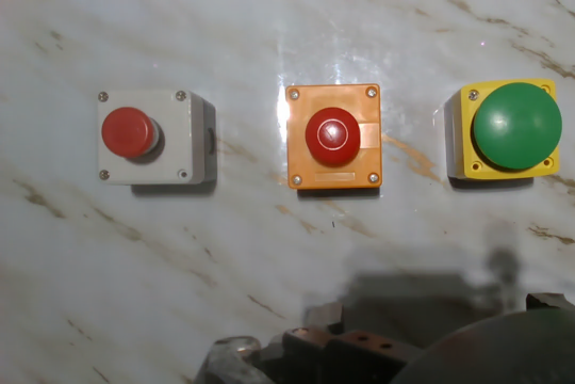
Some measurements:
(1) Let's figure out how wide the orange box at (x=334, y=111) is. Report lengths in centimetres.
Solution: around 7.0 cm
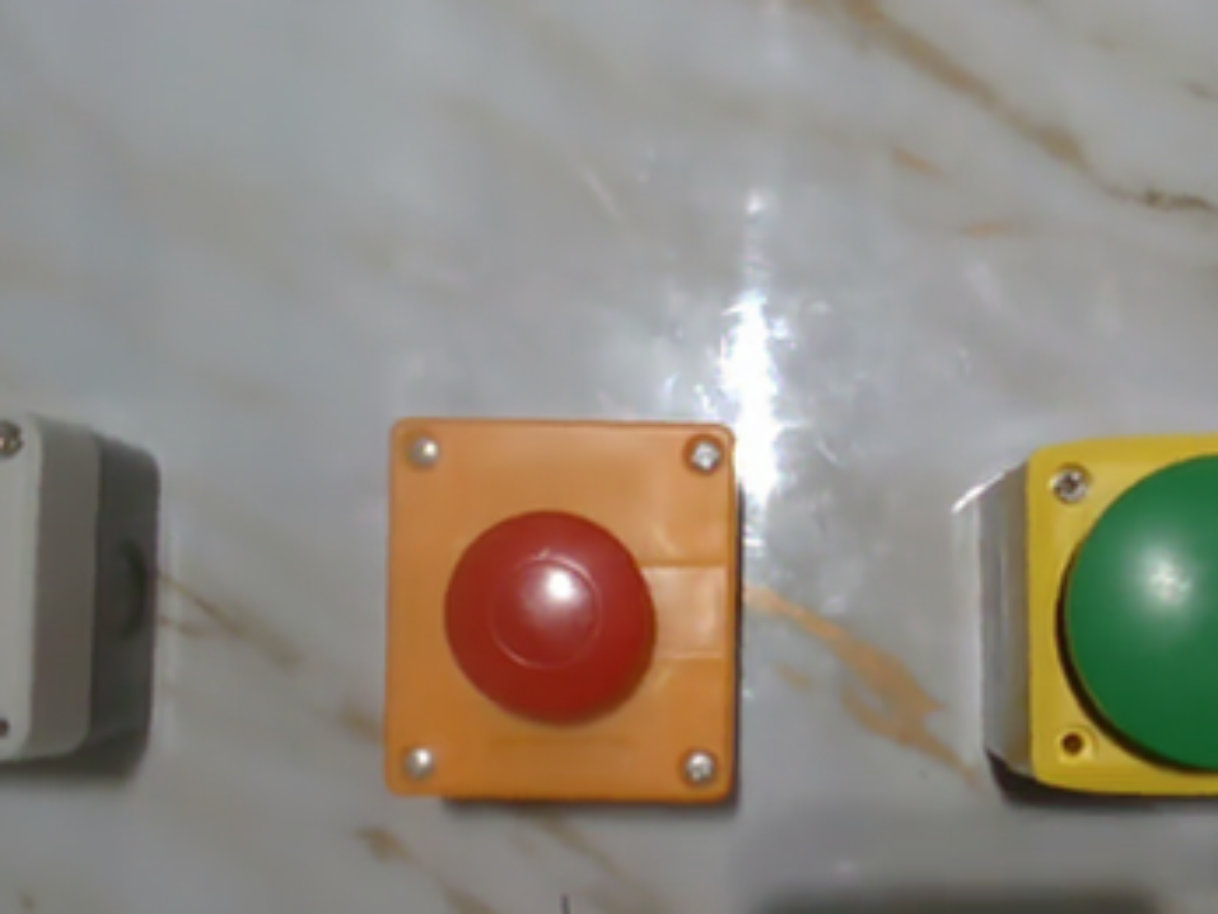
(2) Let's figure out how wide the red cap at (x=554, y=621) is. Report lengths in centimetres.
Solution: around 3.9 cm
